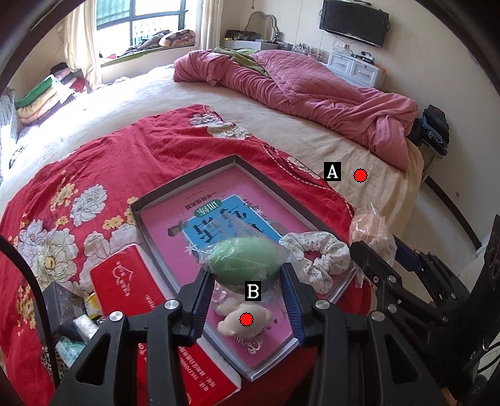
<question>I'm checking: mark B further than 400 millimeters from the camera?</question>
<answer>No.</answer>
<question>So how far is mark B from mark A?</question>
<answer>Roughly 441 millimeters.</answer>
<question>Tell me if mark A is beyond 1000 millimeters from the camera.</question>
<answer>No.</answer>
